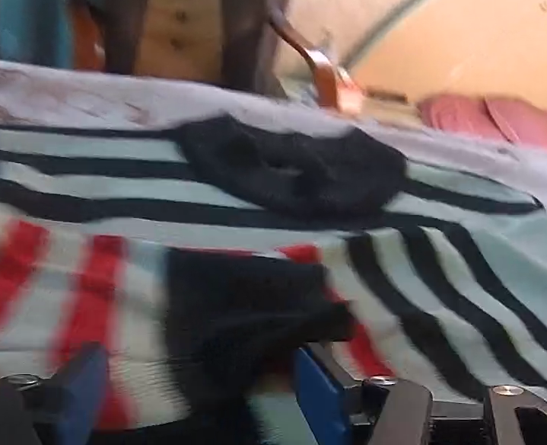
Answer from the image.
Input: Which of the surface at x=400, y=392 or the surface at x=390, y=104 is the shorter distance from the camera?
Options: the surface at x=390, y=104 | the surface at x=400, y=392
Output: the surface at x=400, y=392
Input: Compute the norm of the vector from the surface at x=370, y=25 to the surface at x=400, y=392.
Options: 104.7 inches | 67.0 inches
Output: 67.0 inches
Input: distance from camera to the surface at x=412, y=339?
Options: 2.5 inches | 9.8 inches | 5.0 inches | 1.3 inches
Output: 9.8 inches
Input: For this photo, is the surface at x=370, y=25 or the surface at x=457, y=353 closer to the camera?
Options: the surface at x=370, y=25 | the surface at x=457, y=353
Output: the surface at x=457, y=353
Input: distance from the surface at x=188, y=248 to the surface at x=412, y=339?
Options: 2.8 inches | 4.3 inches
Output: 4.3 inches
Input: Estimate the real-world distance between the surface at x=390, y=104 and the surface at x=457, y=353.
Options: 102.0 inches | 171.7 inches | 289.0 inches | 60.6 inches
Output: 60.6 inches
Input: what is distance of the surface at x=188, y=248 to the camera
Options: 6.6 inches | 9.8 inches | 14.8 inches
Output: 9.8 inches
